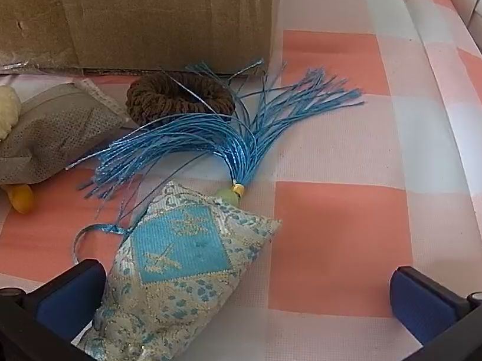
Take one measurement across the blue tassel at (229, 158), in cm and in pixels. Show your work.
True size ≈ 3.4 cm
Opposite edges: (215, 113), (240, 192)
Apparent size = √((240 - 215)² + (192 - 113)²) = 83 px
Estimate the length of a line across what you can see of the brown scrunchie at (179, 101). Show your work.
True size ≈ 4.8 cm
Opposite edges: (125, 101), (230, 89)
Apparent size = √((230 - 125)² + (101 - 89)²) = 106 px
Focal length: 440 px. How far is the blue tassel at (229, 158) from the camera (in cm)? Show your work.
Distance from the camera = focal length · true size / apparent size = 440 · 3.4 / 83 = 18.0 cm
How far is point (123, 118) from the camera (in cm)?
18.0
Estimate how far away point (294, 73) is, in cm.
22.5
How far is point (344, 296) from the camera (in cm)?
14.8
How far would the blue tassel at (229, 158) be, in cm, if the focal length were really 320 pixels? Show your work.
Distance from the camera = focal length · true size / apparent size = 320 · 3.4 / 83 = 13.1 cm
